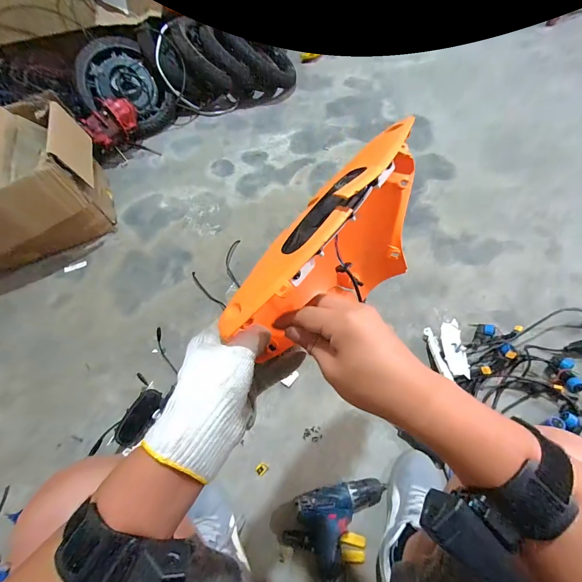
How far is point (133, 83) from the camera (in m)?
1.182
